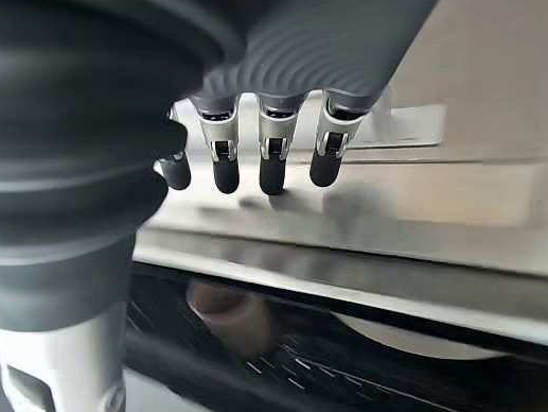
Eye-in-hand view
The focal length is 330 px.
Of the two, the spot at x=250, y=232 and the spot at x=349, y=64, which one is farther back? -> the spot at x=250, y=232
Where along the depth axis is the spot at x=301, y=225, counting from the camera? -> 163 millimeters
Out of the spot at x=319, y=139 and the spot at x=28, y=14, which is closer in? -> the spot at x=28, y=14
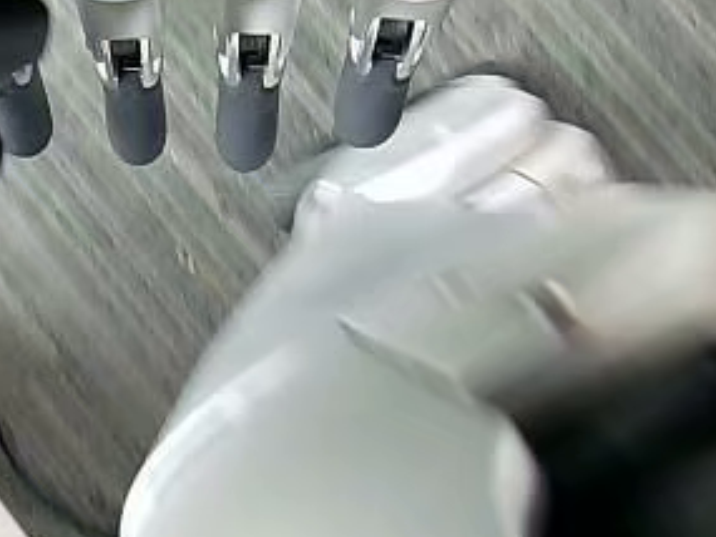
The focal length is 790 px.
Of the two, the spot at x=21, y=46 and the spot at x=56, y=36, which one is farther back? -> the spot at x=56, y=36
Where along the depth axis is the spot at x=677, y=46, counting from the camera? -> 622 millimeters
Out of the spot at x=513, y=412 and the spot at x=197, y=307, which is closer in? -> the spot at x=513, y=412
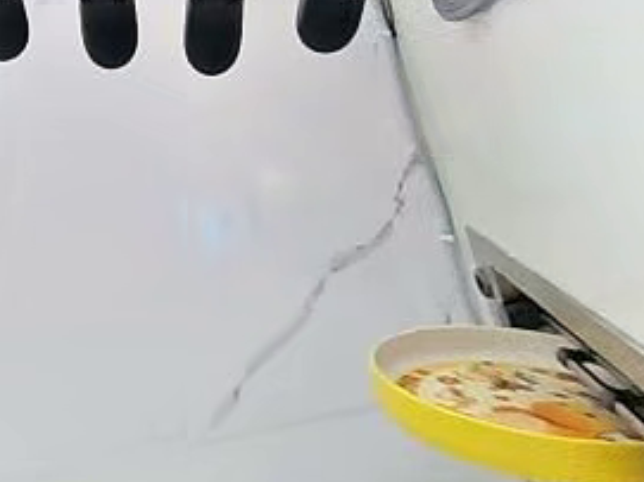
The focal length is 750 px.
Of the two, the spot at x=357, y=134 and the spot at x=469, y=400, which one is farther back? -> the spot at x=357, y=134
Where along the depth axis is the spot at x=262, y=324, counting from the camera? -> 826 millimeters
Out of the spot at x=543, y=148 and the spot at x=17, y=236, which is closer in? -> the spot at x=543, y=148
